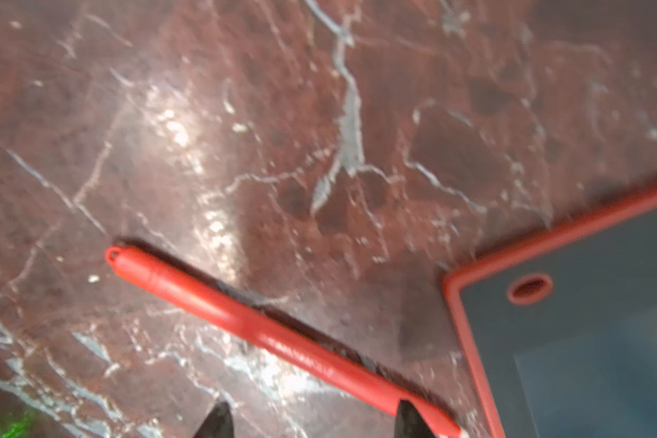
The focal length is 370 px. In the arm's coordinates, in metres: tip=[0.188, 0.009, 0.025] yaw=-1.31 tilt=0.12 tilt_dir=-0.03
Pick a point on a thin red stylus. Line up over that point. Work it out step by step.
Thin red stylus: at (140, 268)
Where the gripper would land: (310, 378)
Error right in the picture ≈ -0.044 m
Error up in the picture ≈ 0.034 m
Picture right, in the arm's axes = (cos(yaw), sin(yaw)) = (cos(-1.31), sin(-1.31)) = (0.258, -0.966)
Picture up, in the arm's axes = (-sin(yaw), cos(yaw)) = (0.966, 0.258)
Move = error right · picture right + error up · picture up = -0.044 · (0.258, -0.966) + 0.034 · (0.966, 0.258) = (0.021, 0.051) m
New position = tip + move = (0.188, 0.009) + (0.021, 0.051) = (0.209, 0.060) m
Distance to move = √(0.021² + 0.051²) = 0.055 m
Lined up before the move (within 0.02 m)? 0.055 ≥ 0.02, so no
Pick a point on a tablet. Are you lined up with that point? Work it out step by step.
Tablet: at (645, 327)
Where the gripper would land: (310, 378)
Error right in the picture ≈ 0.091 m
Error up in the picture ≈ 0.017 m
Picture right, in the arm's axes = (cos(yaw), sin(yaw)) = (cos(-1.31), sin(-1.31)) = (0.258, -0.966)
Picture up, in the arm's axes = (-sin(yaw), cos(yaw)) = (0.966, 0.258)
Move = error right · picture right + error up · picture up = 0.091 · (0.258, -0.966) + 0.017 · (0.966, 0.258) = (0.040, -0.084) m
New position = tip + move = (0.188, 0.009) + (0.040, -0.084) = (0.228, -0.075) m
Distance to move = √(0.040² + (-0.084)²) = 0.093 m
Lined up (within 0.02 m)? 0.093 ≥ 0.02, so no
